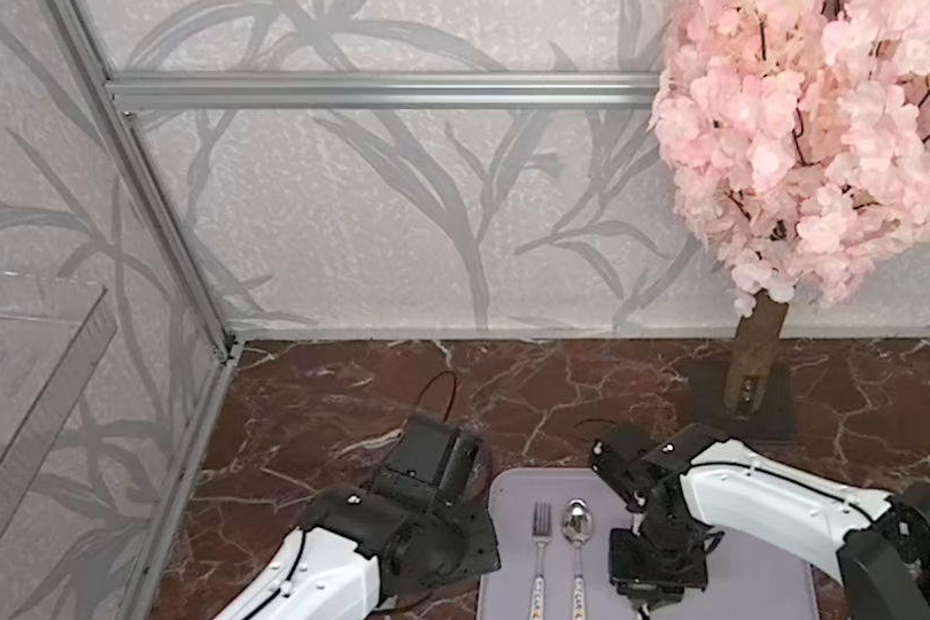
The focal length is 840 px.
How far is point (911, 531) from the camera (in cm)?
61.1
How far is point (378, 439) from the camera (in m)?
1.119
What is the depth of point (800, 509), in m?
0.626
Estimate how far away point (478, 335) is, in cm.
126.5
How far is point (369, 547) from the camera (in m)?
0.565
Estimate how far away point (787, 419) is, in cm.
113.9
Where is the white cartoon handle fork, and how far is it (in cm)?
(543, 519), 102.9 cm
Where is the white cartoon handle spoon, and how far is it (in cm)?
(576, 516), 100.9 cm
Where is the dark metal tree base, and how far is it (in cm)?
(706, 387), 117.3 cm
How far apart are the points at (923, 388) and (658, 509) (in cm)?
60.4
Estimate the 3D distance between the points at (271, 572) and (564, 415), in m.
0.643
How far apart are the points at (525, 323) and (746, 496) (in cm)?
66.3
